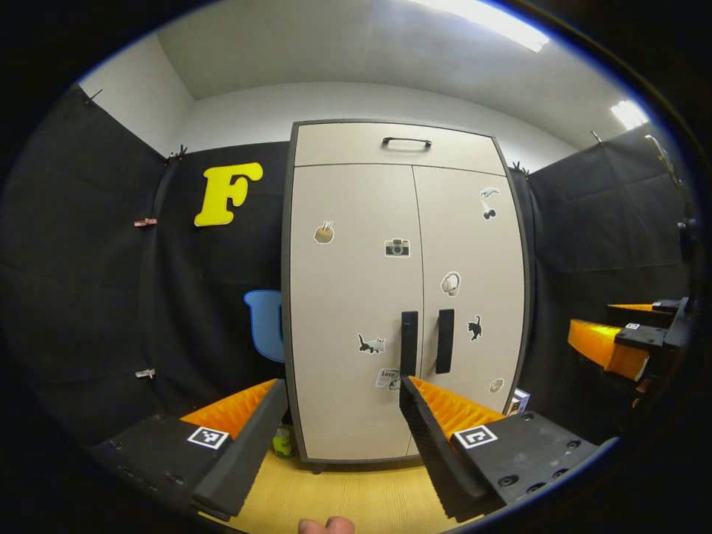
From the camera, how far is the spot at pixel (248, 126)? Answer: 898 millimetres
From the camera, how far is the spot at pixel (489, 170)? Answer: 481 millimetres
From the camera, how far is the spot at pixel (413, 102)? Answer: 998 millimetres
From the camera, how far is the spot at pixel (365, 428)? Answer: 431 millimetres
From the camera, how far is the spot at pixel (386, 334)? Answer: 440 millimetres
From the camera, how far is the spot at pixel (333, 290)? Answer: 442 millimetres
